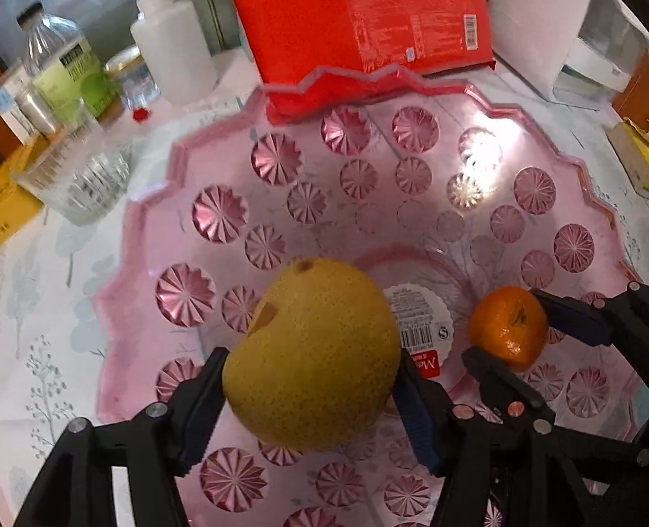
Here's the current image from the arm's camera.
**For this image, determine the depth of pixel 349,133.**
Relative to the camera, pixel 349,133 sits at a depth of 15.8 cm.

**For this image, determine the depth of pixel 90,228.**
Relative to the camera, pixel 90,228 sits at a depth of 18.8 cm.

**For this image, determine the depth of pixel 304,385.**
Relative to the camera, pixel 304,385 sits at a depth of 7.6 cm.

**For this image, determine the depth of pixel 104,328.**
Relative to the camera, pixel 104,328 sits at a depth of 8.9 cm.

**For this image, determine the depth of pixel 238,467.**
Relative to the camera, pixel 238,467 sits at a depth of 9.4 cm.

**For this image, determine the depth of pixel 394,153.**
Relative to the camera, pixel 394,153 sits at a depth of 16.5 cm.

